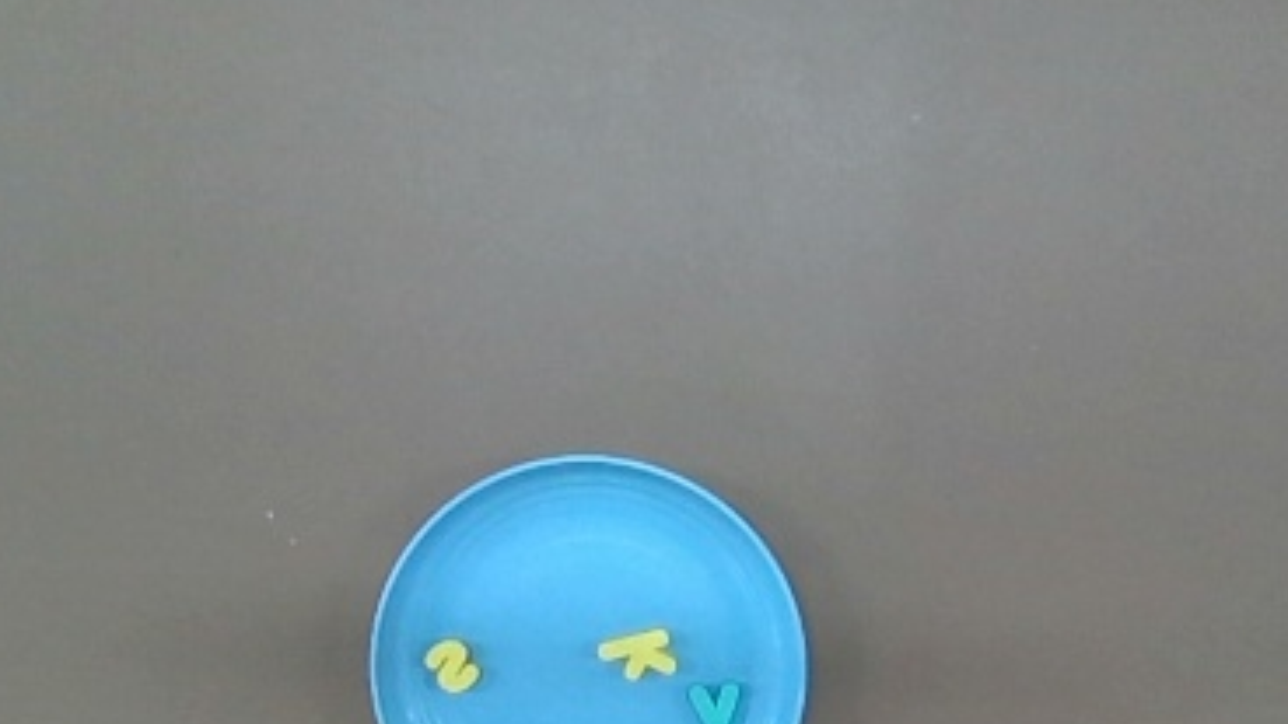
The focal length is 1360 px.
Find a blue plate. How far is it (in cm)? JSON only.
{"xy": [589, 666], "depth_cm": 63.8}
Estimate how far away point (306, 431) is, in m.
0.628
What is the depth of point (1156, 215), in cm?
61.4
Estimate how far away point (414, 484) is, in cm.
63.1
